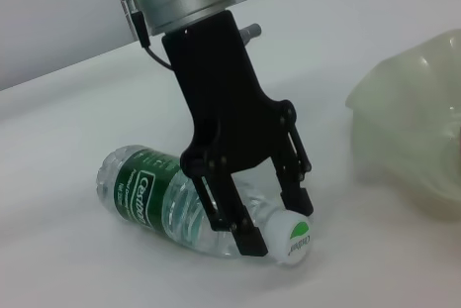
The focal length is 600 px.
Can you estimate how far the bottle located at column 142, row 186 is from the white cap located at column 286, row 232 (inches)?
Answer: About 5 in apart.
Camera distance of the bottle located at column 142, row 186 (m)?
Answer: 0.44 m, roughly.
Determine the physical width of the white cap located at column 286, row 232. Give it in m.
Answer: I'd estimate 0.03 m.
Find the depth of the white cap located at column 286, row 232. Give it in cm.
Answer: 37 cm or so.
